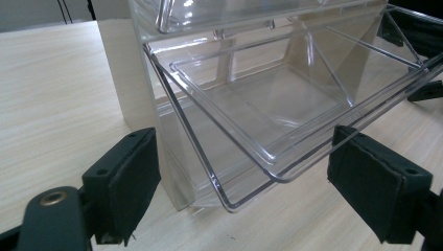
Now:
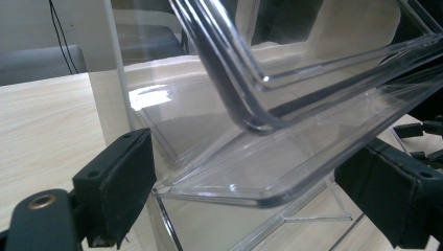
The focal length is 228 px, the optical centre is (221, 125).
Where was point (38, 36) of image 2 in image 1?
[42, 10]
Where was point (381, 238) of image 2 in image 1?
hidden
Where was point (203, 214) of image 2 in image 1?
[209, 136]
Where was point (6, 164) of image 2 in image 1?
[17, 94]
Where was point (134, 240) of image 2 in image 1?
hidden
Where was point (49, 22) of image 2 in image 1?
out of view
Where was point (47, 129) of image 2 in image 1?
[53, 67]
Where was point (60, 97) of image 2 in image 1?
[64, 42]
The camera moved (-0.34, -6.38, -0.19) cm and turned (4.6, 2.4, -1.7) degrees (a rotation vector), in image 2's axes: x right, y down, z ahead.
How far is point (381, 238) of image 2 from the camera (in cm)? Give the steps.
Match in image 1: hidden, so can't triangulate
Estimated depth: about 25.0 cm
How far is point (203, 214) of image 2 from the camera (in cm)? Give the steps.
Match in image 1: (209, 136)
Lens distortion: small
Without the rotation = (209, 136) rotated by (-4.6, -2.4, 1.7) degrees = (199, 154)
Disparity in y = 154 - 214 = -60 px
Pixels from centre = 154 - 125 = 29 px
Depth = (focal length * move down - pixels from centre * move ahead) / disparity = (228 * (-6.38) - 29 * (-0.19)) / (-60) = (-1454.64 - (-5.51)) / (-60) = -1449.13 / (-60) = 24.2 cm
